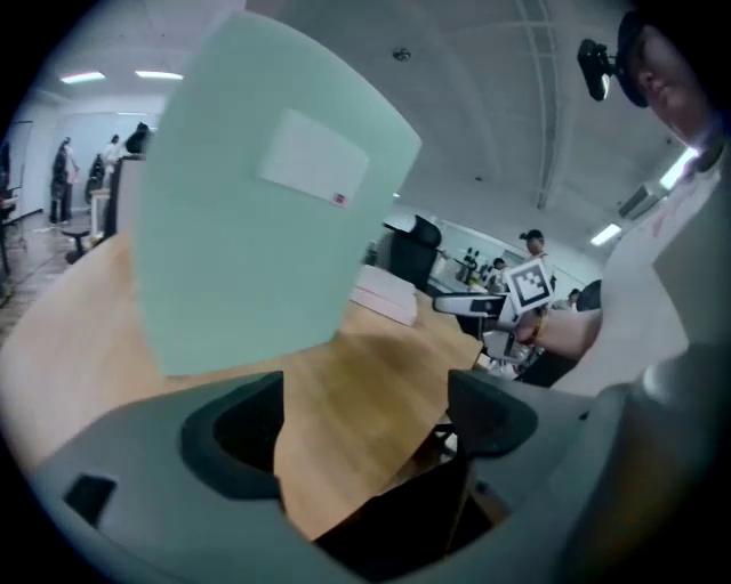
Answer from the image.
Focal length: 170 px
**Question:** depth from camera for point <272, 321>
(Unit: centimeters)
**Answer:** approx. 17.3 centimeters

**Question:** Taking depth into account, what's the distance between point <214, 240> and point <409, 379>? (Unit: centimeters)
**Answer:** approx. 30.1 centimeters

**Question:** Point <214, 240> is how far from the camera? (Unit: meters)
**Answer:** approx. 0.099 meters

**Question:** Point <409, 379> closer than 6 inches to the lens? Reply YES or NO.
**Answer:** NO

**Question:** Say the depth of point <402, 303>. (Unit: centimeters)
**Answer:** approx. 44.7 centimeters

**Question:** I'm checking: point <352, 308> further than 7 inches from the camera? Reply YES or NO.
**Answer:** YES

